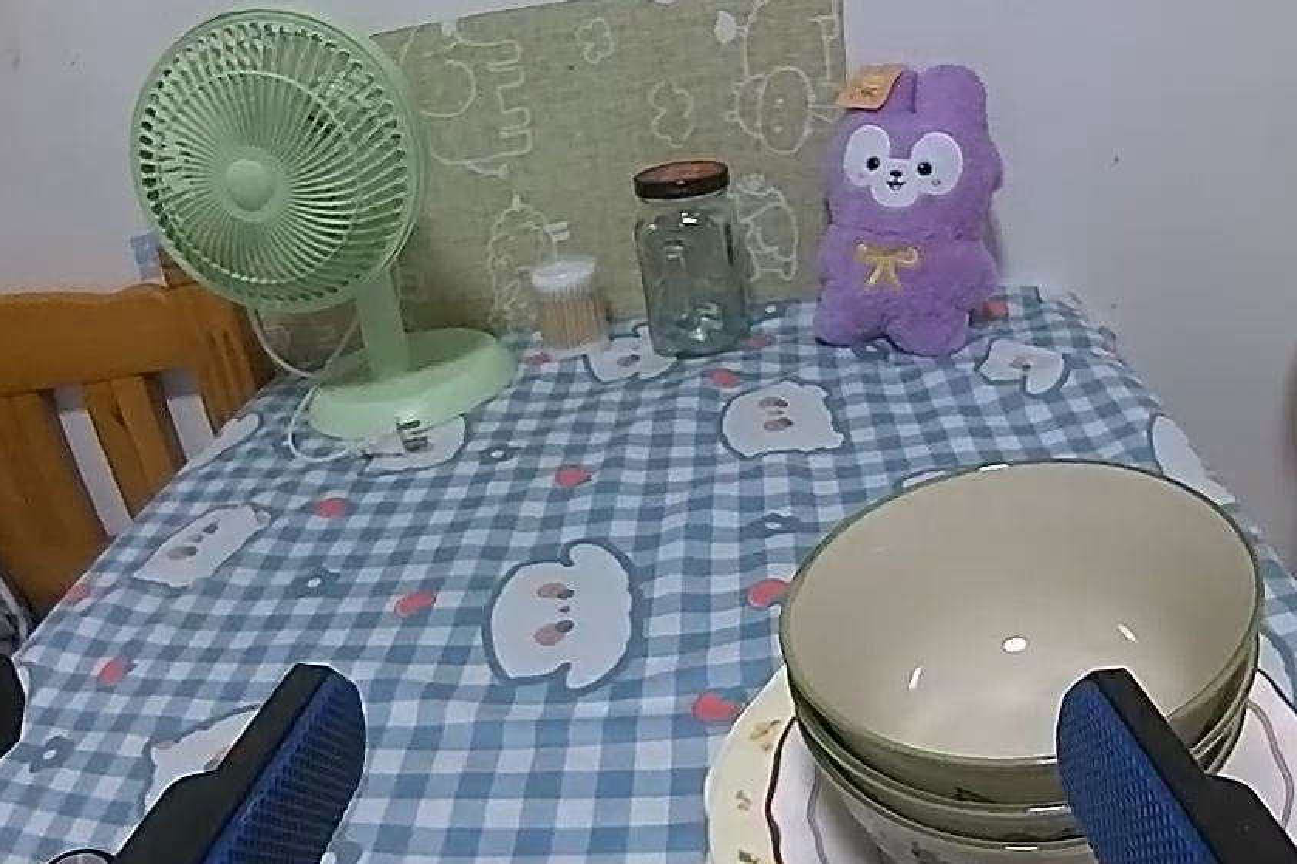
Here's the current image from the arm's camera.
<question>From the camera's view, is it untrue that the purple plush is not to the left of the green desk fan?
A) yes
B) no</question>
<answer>B</answer>
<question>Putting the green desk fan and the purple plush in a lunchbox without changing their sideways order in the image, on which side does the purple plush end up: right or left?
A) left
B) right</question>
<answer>B</answer>
